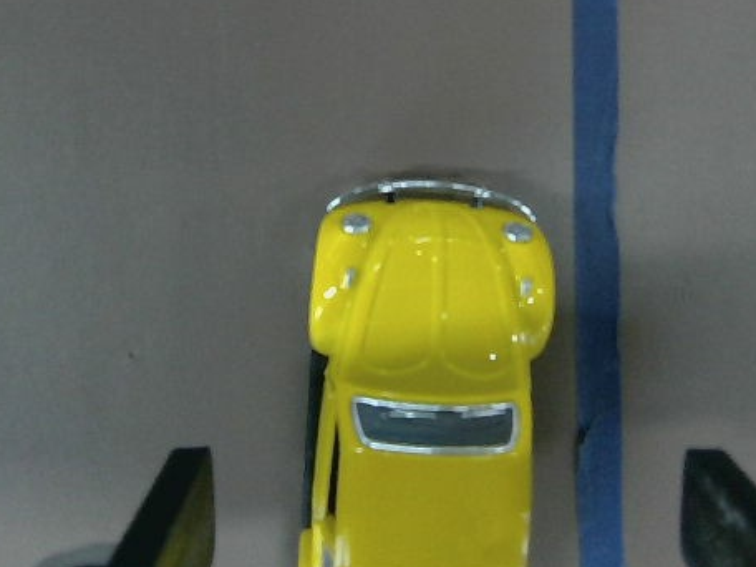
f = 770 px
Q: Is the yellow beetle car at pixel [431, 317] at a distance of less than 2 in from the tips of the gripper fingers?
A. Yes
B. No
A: A
